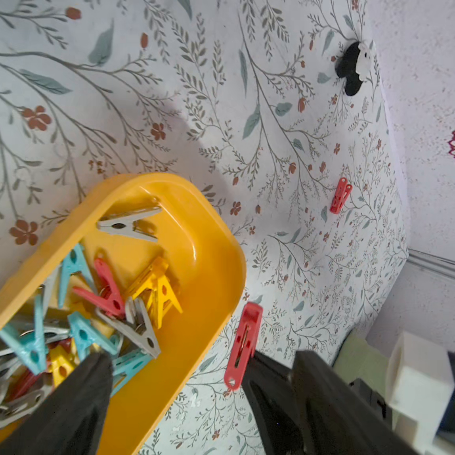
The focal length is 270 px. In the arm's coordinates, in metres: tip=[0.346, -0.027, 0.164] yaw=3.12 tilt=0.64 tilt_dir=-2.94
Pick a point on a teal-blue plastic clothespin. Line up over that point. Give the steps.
Teal-blue plastic clothespin: pixel (75, 264)
Where the gripper would land: (97, 229)
Error right in the picture ~ -0.020 m
Error up in the picture ~ -0.022 m
Picture right, in the arm's axes = (cos(yaw), sin(yaw)) = (cos(3.12), sin(3.12)) = (-1.000, 0.022)
Picture up, in the arm's axes = (-sin(yaw), cos(yaw)) = (-0.022, -1.000)
Move = error right * picture right + error up * picture up = -0.020 * (-1.000, 0.022) + (-0.022) * (-0.022, -1.000) = (0.020, 0.022) m
Target = tip + move = (0.346, -0.027) + (0.020, 0.022) = (0.366, -0.005) m
Distance to move = sqrt(0.020**2 + 0.022**2) = 0.030 m
Lined up already (within 0.02 m)? 0.030 >= 0.02, so no
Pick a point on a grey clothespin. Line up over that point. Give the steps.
Grey clothespin: pixel (117, 224)
Where the gripper would land: (97, 229)
Error right in the picture ~ 0.017 m
Error up in the picture ~ -0.002 m
Picture right, in the arm's axes = (cos(yaw), sin(yaw)) = (cos(3.12), sin(3.12)) = (-1.000, 0.022)
Picture up, in the arm's axes = (-sin(yaw), cos(yaw)) = (-0.022, -1.000)
Move = error right * picture right + error up * picture up = 0.017 * (-1.000, 0.022) + (-0.002) * (-0.022, -1.000) = (-0.017, 0.002) m
Target = tip + move = (0.346, -0.027) + (-0.017, 0.002) = (0.329, -0.025) m
Distance to move = sqrt((-0.017)**2 + 0.002**2) = 0.017 m
Lined up already (within 0.02 m)? 0.017 < 0.02, so yes
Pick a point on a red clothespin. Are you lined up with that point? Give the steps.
Red clothespin: pixel (345, 188)
Where the gripper would land: (97, 229)
Error right in the picture ~ 0.391 m
Error up in the picture ~ -0.028 m (as if seen from straight overhead; perspective puts the point's pixel above the landing spot)
Picture right, in the arm's axes = (cos(yaw), sin(yaw)) = (cos(3.12), sin(3.12)) = (-1.000, 0.022)
Picture up, in the arm's axes = (-sin(yaw), cos(yaw)) = (-0.022, -1.000)
Move = error right * picture right + error up * picture up = 0.391 * (-1.000, 0.022) + (-0.028) * (-0.022, -1.000) = (-0.390, 0.037) m
Target = tip + move = (0.346, -0.027) + (-0.390, 0.037) = (-0.044, 0.010) m
Distance to move = sqrt((-0.390)**2 + 0.037**2) = 0.392 m
Lined up (within 0.02 m)? 0.392 >= 0.02, so no
